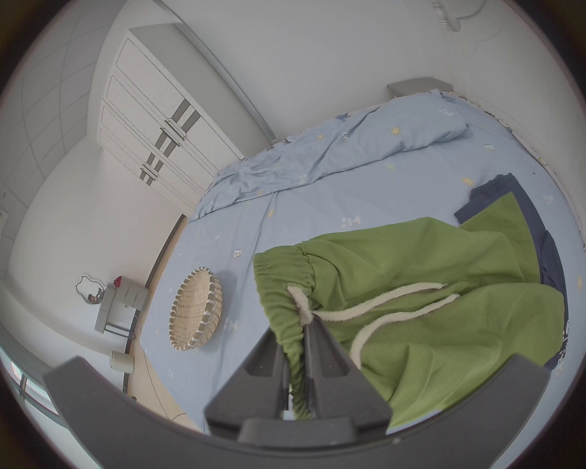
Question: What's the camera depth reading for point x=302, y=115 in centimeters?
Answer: roughly 123.8 centimetres

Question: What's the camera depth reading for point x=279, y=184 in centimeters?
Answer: roughly 63.7 centimetres

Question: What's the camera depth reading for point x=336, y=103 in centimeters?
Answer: roughly 108.2 centimetres

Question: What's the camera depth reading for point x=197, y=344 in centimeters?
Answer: roughly 33.3 centimetres

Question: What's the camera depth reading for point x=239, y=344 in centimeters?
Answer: roughly 34.8 centimetres

